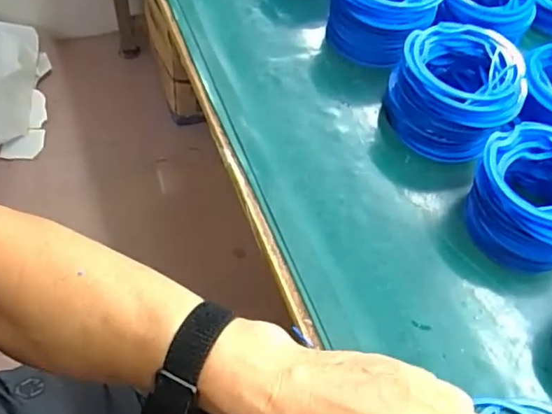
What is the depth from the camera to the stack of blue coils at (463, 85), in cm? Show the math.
Edges: (384, 95), (526, 95)
Physical size across the view ≈ 12.7 cm
Apparent size = 526 − 384 = 142 px
Focal length ≈ 550 px
Distance from the camera = focal length × physical size / apparent size = 550 × 12.7 / 142 = 49.2 cm
